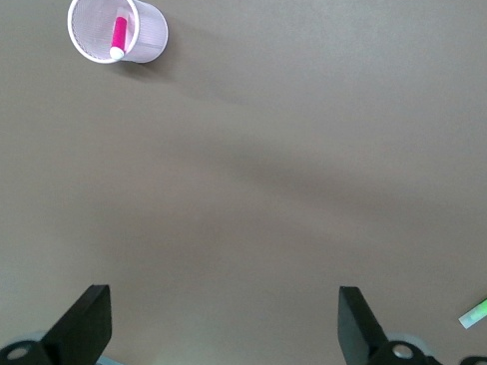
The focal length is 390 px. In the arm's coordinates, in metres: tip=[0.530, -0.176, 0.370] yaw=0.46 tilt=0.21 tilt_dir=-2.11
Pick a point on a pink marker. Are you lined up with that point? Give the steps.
Pink marker: at (118, 47)
Going straight down, the gripper lands at: (292, 138)
Error right in the image ≈ -0.193 m
Error up in the image ≈ 0.121 m
Image right, in the arm's axes = (cos(yaw), sin(yaw)) = (cos(0.46), sin(0.46)) = (0.896, 0.444)
Image up, in the arm's axes = (-sin(yaw), cos(yaw)) = (-0.444, 0.896)
Move = error right × image right + error up × image up = -0.193 × (0.896, 0.444) + 0.121 × (-0.444, 0.896) = (-0.227, 0.023) m
Target = tip + move = (0.530, -0.176) + (-0.227, 0.023) = (0.303, -0.153) m
Distance to move = √((-0.227)² + 0.023²) = 0.228 m
Lined up (within 0.02 m)? 0.228 ≥ 0.02, so no
